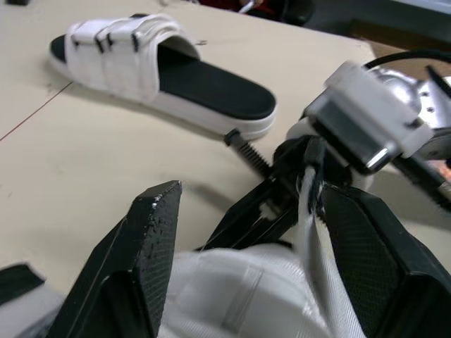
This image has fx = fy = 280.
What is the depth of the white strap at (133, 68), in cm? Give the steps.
Real span: about 7.9 cm
Endpoints: (129, 18), (136, 101)
Span in pixels = sqrt((136 - 129)^2 + (101 - 18)^2) = 83 px
Distance from the camera = focal length * real span / span in pixels = 280 * 7.9 / 83 = 26.7 cm
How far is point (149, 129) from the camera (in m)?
0.259
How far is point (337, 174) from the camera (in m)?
0.136
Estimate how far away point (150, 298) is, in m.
0.065
